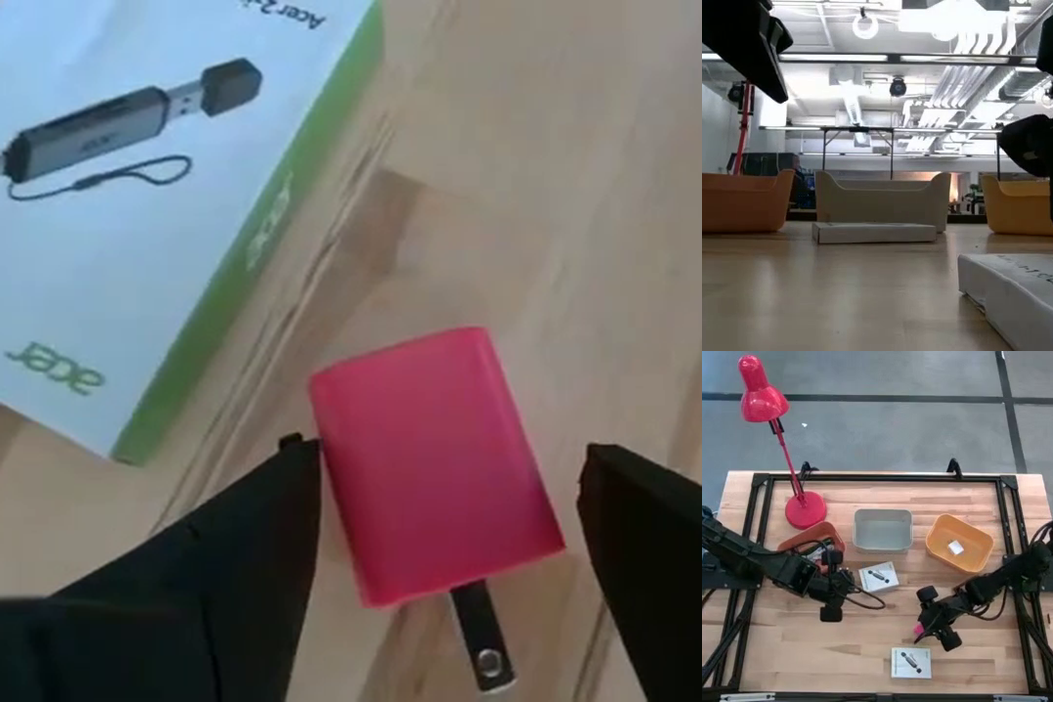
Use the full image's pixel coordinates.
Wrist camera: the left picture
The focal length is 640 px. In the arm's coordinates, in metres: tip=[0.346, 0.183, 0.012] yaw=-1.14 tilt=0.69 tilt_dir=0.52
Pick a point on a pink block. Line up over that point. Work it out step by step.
Pink block: at (435, 464)
Spot straight below the gripper: (458, 459)
Gap right in the picture ≈ -0.003 m
Gap up in the picture ≈ -0.003 m
Picture right, in the arm's axes = (cos(yaw), sin(yaw)) = (cos(-1.14), sin(-1.14)) = (0.418, -0.909)
Picture up, in the arm's axes = (-sin(yaw), cos(yaw)) = (0.909, 0.418)
Move = gap right × picture right + gap up × picture up = -0.003 × (0.418, -0.909) + (-0.003) × (0.909, 0.418) = (-0.004, 0.001) m
Target = tip + move = (0.346, 0.183) + (-0.004, 0.001) = (0.342, 0.184) m
Length of the move = √((-0.004)² + 0.001²) = 0.004 m
Lined up to begin with (within 0.02 m)? 0.004 < 0.02, so yes
